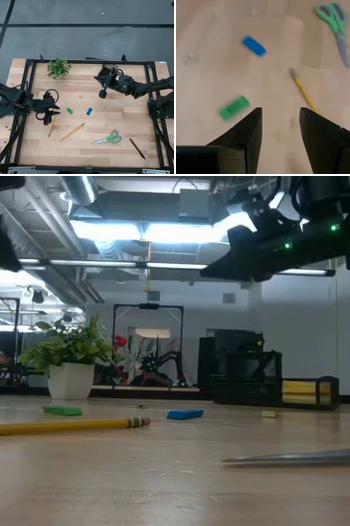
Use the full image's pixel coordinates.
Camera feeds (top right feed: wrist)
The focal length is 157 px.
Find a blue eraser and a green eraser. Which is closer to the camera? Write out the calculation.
Blue eraser: pixel (254, 46), depth ≈ 31.1 cm
Green eraser: pixel (235, 107), depth ≈ 25.5 cm
Compare the depths: 25.5 < 31.1
Closer to the camera: green eraser
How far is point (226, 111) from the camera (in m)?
0.249
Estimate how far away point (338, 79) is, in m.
0.323
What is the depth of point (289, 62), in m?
0.318
